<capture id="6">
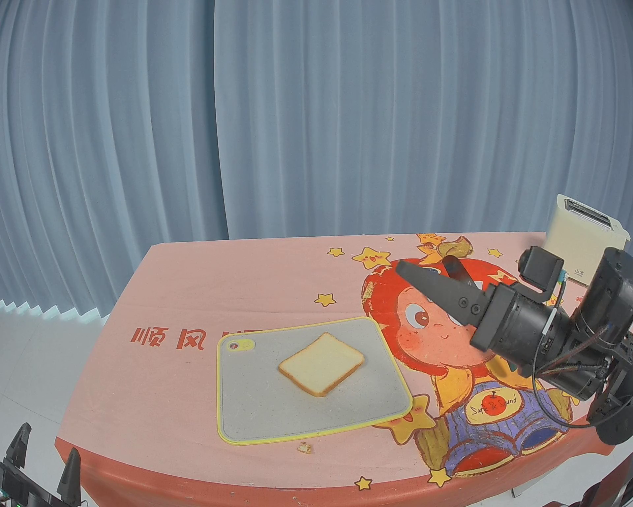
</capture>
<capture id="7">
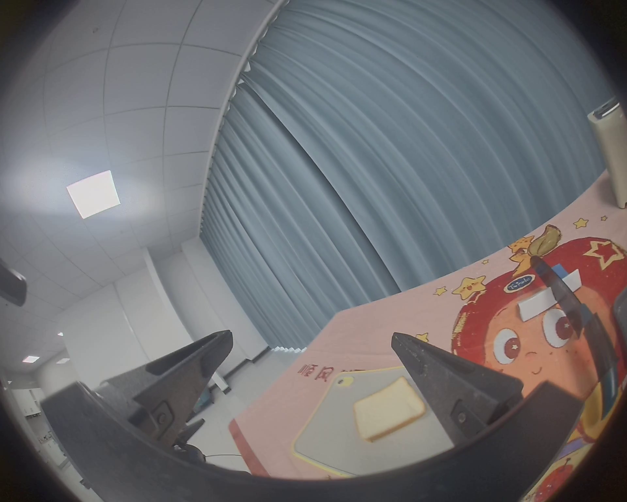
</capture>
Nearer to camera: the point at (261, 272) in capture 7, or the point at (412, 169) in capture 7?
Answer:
The point at (412, 169) in capture 7.
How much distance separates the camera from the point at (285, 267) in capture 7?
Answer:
170.4 centimetres.
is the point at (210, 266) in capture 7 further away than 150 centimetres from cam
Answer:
Yes.
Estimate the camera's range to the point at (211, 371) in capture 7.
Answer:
6.7 centimetres.
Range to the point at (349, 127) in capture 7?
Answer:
86.4 centimetres.
